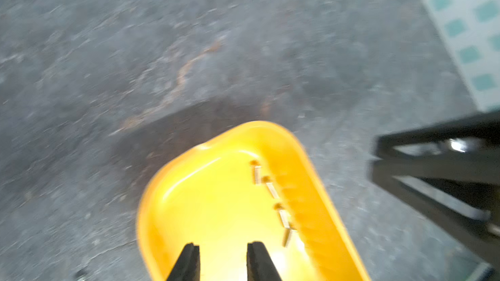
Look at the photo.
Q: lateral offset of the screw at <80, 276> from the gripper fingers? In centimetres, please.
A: 12.6 left
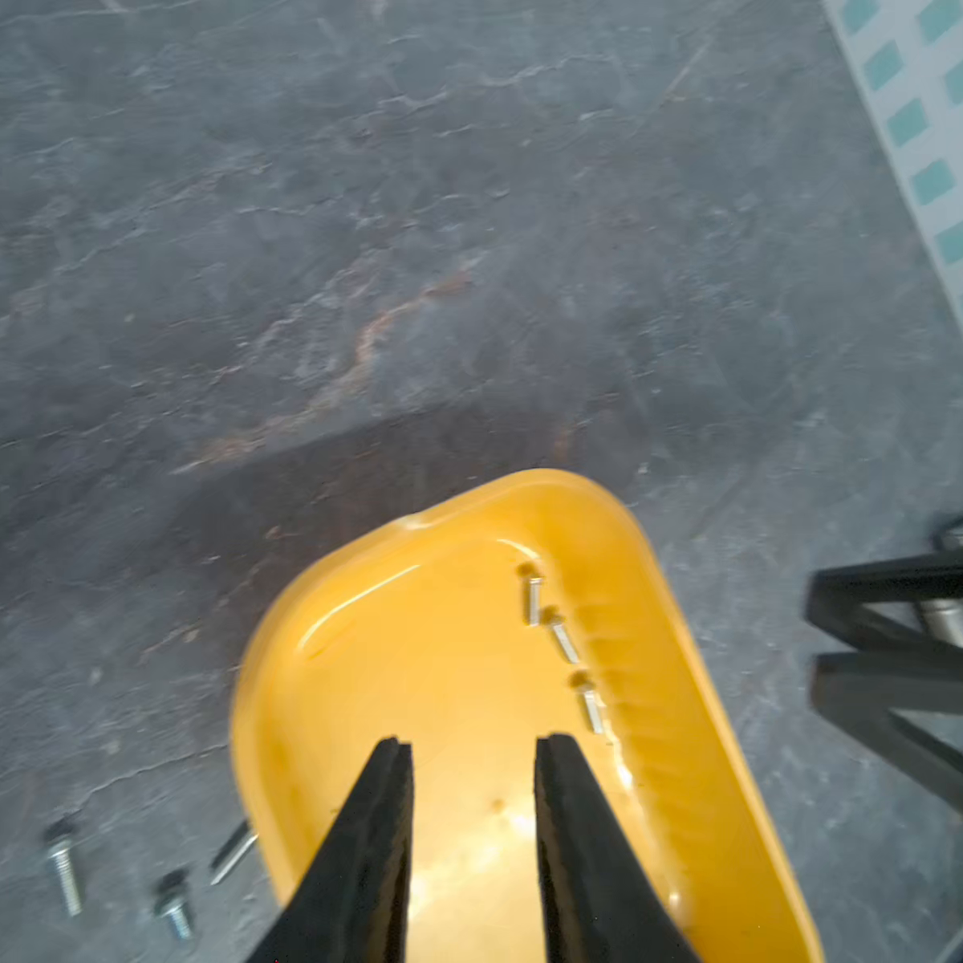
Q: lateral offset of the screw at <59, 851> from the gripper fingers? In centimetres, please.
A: 14.0 left
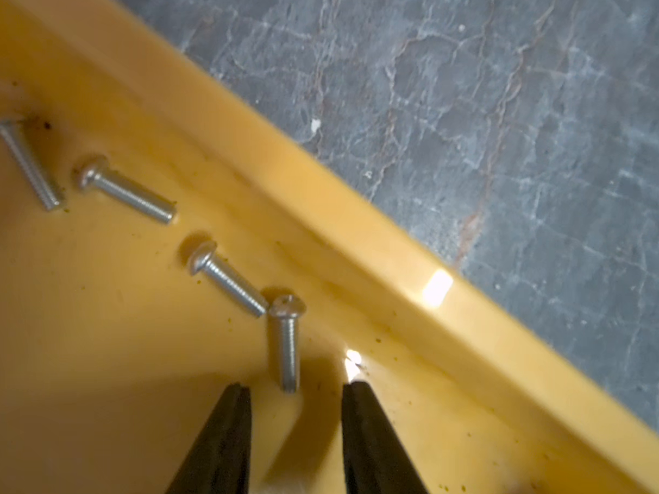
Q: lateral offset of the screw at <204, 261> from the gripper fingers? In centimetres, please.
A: 2.2 left
